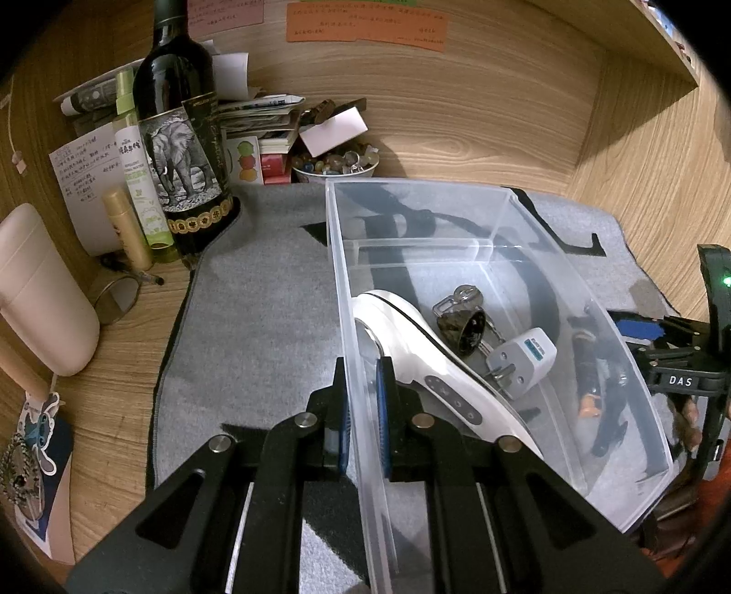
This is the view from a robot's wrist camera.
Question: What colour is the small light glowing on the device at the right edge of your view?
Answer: Bright green

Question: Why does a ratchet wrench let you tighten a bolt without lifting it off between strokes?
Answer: Its ratchet mechanism turns the bolt in one direction and spins freely in the other, so the handle can swing back for the next stroke.

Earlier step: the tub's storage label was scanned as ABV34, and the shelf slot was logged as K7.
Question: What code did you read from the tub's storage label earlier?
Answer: The tub's storage label was scanned as ABV34.

Question: closest to cam between the wine bottle at pixel [183, 137] and the gold tube at pixel [128, 229]?
Answer: the wine bottle

Question: What's the z-distance of the spot at pixel [462, 320] from the camera?
Answer: approx. 18.3 cm

Question: Which of the white plug adapter at pixel [526, 361] and the grey mat at pixel [256, 329] is at the greater distance from the camera?
Answer: the grey mat

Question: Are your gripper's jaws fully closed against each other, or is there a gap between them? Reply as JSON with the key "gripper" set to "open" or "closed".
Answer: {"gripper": "open"}

Question: how far is it pixel [257, 164] to the grey mat at pixel [256, 329]
Answer: approx. 17.6 cm

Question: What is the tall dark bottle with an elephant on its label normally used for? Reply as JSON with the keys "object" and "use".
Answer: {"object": "wine bottle", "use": "storing and pouring wine"}

